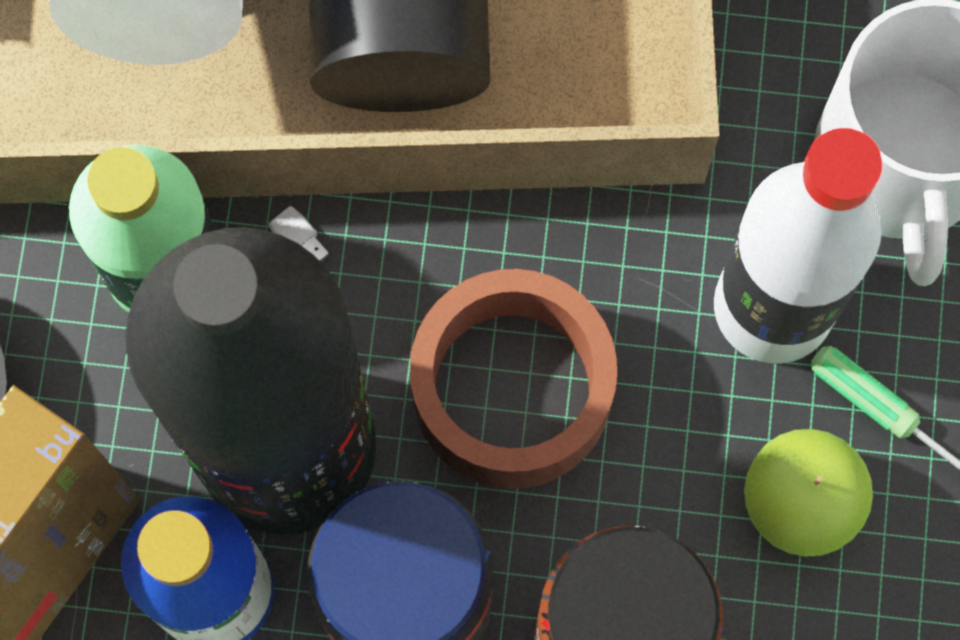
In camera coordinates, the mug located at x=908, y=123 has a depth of 116.9cm.
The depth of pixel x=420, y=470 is 113.1cm.
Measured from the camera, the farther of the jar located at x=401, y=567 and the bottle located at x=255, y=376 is the jar.
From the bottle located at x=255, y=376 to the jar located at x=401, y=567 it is 16.9cm.
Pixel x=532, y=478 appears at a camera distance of 110.6cm.
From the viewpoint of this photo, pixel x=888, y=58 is 115.0cm away.
